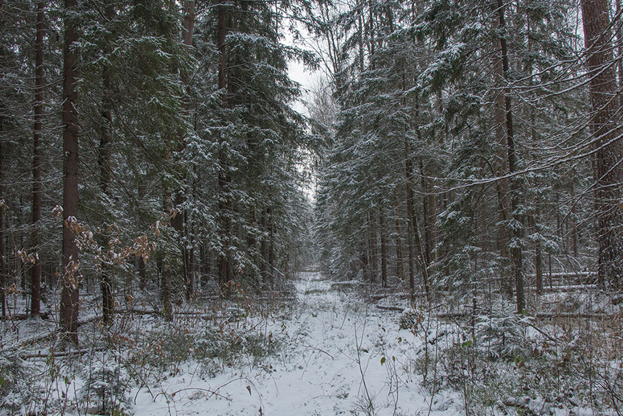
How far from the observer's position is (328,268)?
96.8 feet

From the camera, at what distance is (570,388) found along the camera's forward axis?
4.27 meters

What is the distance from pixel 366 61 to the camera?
15.8m

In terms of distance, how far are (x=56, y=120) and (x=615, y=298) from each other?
11852 millimetres

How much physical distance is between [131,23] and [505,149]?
7955mm

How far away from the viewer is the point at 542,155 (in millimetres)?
3748

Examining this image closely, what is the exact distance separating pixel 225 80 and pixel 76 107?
659 cm

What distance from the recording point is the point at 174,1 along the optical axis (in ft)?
25.1

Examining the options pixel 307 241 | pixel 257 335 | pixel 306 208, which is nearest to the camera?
pixel 257 335

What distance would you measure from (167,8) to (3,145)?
926cm

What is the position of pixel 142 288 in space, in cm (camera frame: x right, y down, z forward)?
(-442, 212, 930)

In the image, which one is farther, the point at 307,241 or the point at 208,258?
the point at 307,241

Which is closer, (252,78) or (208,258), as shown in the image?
(252,78)

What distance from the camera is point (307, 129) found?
47.1 ft

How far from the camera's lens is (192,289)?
11080 millimetres

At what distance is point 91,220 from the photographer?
8256mm

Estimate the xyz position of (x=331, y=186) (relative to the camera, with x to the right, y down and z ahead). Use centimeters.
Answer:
(93, -97, 1727)

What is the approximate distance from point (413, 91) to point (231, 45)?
22.9ft

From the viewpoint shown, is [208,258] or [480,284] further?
[208,258]

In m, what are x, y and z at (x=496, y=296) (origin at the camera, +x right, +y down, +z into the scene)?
(5.13, 2.48, 10.12)

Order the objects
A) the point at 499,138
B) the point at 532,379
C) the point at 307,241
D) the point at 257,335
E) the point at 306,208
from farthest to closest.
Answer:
1. the point at 307,241
2. the point at 306,208
3. the point at 499,138
4. the point at 257,335
5. the point at 532,379

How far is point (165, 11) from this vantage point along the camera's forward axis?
7107 millimetres

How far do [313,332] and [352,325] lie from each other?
4.21 ft
